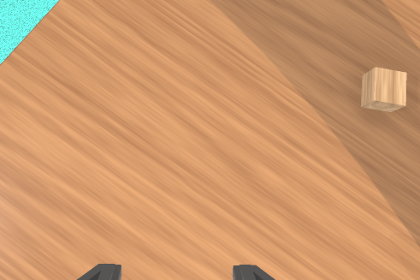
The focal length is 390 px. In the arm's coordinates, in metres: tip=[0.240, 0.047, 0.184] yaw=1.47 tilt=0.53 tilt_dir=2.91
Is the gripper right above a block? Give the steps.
Block: pixel (383, 90)
Going straight down, the gripper lands at: (158, 237)
Offset right in the picture ~ 0.179 m
Offset up in the picture ~ 0.117 m
Picture right, in the arm's axes = (cos(yaw), sin(yaw)) = (cos(1.47), sin(1.47)) = (0.101, 0.995)
Picture up, in the arm's axes = (-sin(yaw), cos(yaw)) = (-0.995, 0.101)
Move = offset right * picture right + offset up * picture up = 0.179 * (0.101, 0.995) + 0.117 * (-0.995, 0.101) = (-0.098, 0.190) m
Goal = tip + move = (0.240, 0.047) + (-0.098, 0.190) = (0.142, 0.237) m
Distance to move = sqrt((-0.098)**2 + 0.190**2) = 0.214 m
Lined up (within 0.02 m)? 0.214 >= 0.02, so no
